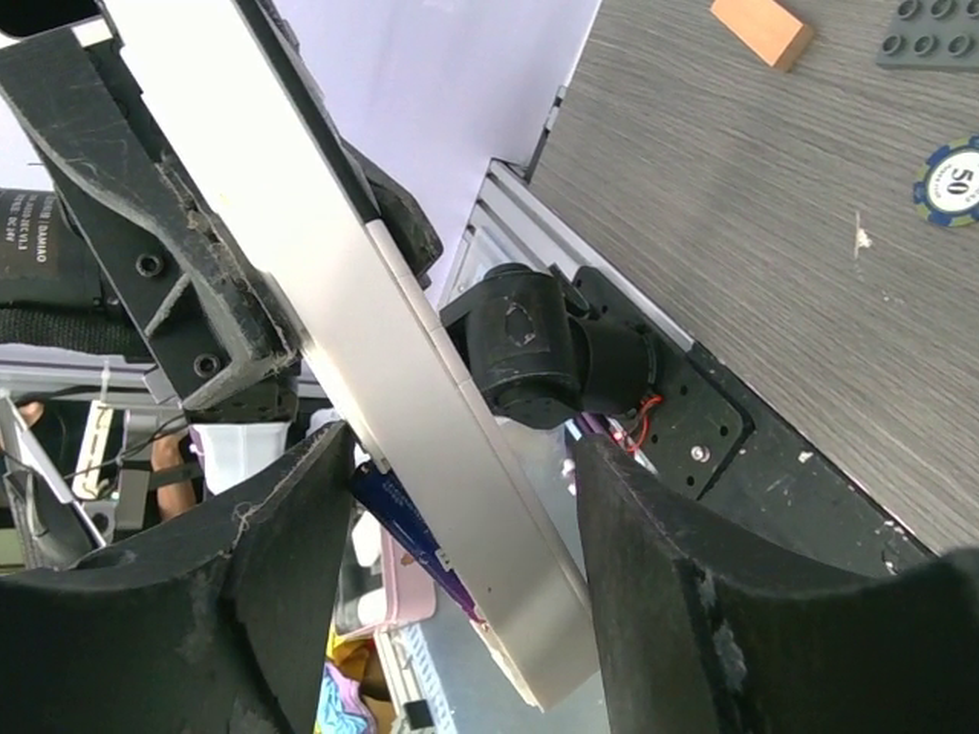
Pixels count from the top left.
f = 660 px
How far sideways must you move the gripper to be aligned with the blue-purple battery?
Left 0.017 m
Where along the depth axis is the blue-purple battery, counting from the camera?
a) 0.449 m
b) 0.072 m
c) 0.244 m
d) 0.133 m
d)
